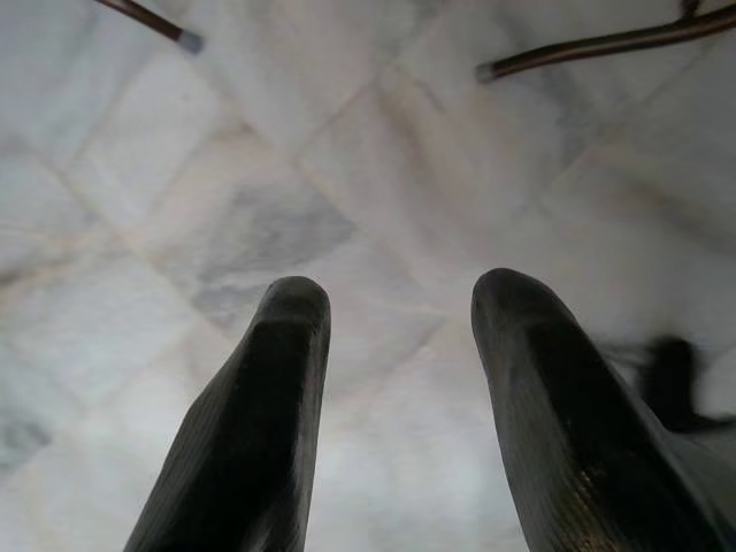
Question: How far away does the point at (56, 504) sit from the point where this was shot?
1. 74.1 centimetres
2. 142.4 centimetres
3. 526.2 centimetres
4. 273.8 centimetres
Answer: 1

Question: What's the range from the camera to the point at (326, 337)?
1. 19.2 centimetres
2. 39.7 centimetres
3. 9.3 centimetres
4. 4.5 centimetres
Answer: 3

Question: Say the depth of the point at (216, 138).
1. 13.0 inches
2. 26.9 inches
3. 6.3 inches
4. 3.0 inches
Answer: 2

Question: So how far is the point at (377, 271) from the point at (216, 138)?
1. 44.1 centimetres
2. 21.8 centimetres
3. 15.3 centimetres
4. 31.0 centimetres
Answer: 4

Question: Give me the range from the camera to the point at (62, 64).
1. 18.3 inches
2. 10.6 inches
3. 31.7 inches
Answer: 3

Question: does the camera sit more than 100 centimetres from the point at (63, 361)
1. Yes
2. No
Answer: 2

